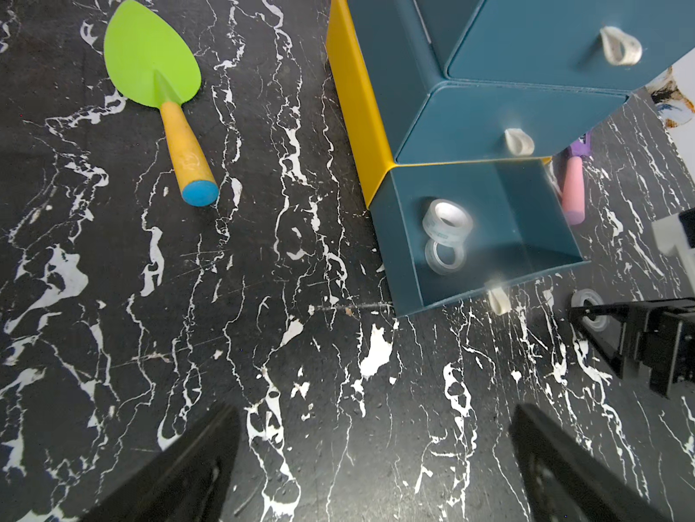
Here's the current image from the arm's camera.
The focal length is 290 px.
Q: How far must the jaws travel forward to reach the level of the bottom drawer @ (518, 243)?
A: 24.6 cm
Q: If I want the fingers aimed exactly at the green plastic trowel, how do I shift them without going forward?
A: 21.0 cm to the left and 11.5 cm up
Q: is the bottom drawer @ (518, 243) left of the jaws
(Y/N)
A: N
Q: How far ahead along the tool axis is the green plastic trowel from the TCP?
A: 25.4 cm
